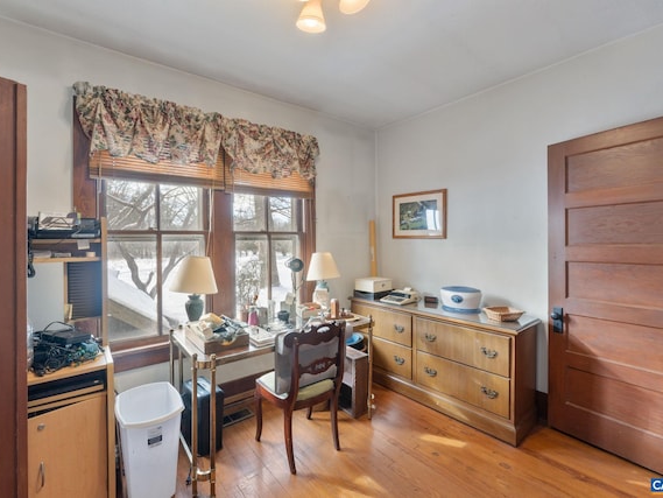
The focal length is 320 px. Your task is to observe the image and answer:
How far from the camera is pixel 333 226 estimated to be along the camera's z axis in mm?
3379

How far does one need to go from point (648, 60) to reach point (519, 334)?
6.26ft

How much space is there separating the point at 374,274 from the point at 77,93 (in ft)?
9.90

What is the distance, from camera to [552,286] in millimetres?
2443

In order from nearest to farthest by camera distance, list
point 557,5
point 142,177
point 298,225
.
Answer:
point 557,5, point 142,177, point 298,225

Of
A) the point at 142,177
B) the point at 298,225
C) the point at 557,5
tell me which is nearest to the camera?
the point at 557,5

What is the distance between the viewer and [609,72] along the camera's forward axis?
2228mm

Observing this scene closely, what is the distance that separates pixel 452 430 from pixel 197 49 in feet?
10.6

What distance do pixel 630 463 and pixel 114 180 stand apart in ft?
12.5

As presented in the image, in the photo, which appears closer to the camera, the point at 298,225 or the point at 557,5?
the point at 557,5

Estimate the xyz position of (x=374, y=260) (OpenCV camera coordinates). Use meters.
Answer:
(0.49, 0.13, 3.69)

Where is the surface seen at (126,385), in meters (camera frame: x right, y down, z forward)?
(-1.42, 0.94, 2.15)

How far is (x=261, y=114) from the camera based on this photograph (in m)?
2.79

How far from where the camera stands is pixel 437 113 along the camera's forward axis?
3.19 metres

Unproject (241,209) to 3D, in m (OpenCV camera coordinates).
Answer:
(-0.78, -0.34, 2.75)

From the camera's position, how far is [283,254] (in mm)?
3082

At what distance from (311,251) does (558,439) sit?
7.85 ft

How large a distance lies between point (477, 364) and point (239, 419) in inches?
73.7

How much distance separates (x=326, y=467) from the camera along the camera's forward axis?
1.99 metres

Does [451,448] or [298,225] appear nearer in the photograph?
[451,448]

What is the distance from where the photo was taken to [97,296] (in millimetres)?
1816

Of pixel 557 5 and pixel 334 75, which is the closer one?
pixel 557 5

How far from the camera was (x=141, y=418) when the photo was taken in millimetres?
1876
